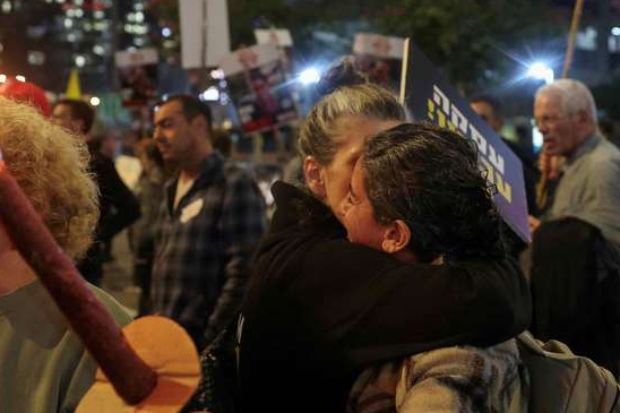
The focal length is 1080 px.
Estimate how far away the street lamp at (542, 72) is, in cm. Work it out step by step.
Edge pixels: (527, 68), (554, 76)
Real span: about 20.7 cm
Span in pixels = sqrt((554 - 527)^2 + (76 - 68)^2) = 28 px
Distance = focal length * real span / span in pixels = 1080 * 20.7 / 28 = 798.4 cm
